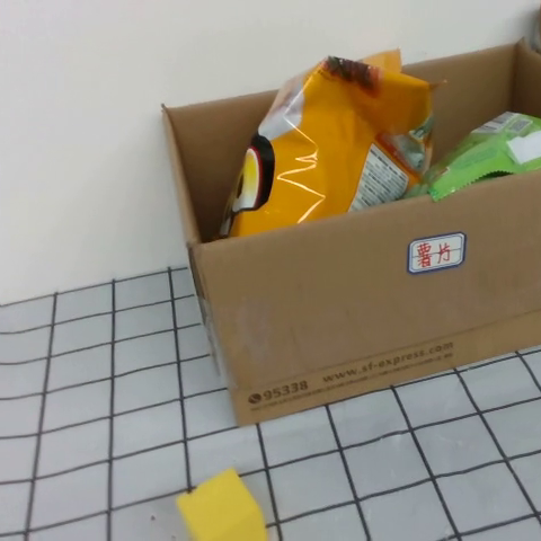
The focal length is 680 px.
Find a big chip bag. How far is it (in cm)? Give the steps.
Pixel: (342, 141)
Edge pixels: (245, 156), (430, 113)
Span in the image = √((430 - 245)² + (156 - 113)²) = 190 px
Physical span ≈ 12.9 cm
Distance from the camera = focal length · physical span / span in the image = 680 · 12.9 / 190 = 46.2 cm
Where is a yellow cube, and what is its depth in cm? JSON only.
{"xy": [221, 512], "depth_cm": 37.6}
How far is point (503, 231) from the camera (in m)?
0.427
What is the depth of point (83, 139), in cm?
54.2
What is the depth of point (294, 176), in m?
0.454
